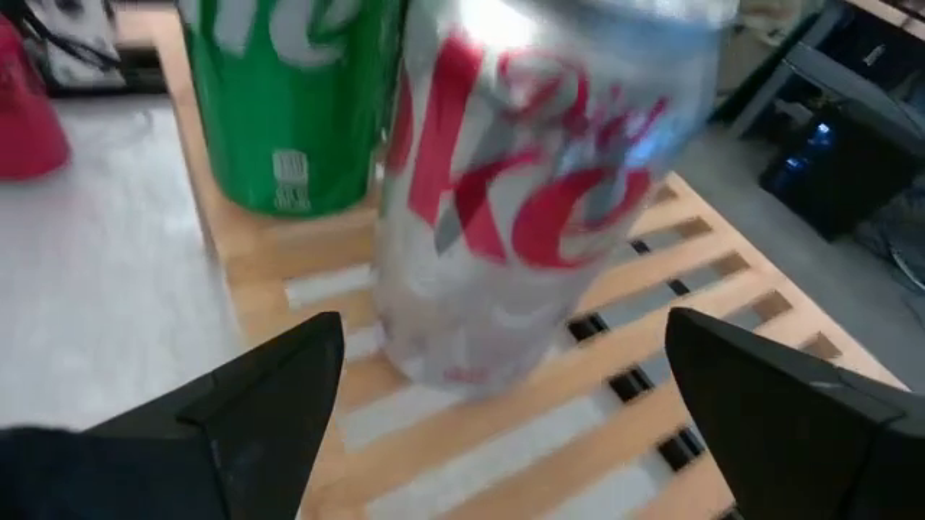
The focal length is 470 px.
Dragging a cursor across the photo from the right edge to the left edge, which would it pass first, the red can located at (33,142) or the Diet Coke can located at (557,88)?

The Diet Coke can.

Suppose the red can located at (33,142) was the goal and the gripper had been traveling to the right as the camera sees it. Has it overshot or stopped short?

Overshot.

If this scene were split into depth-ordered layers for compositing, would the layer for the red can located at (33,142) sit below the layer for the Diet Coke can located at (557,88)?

Yes.

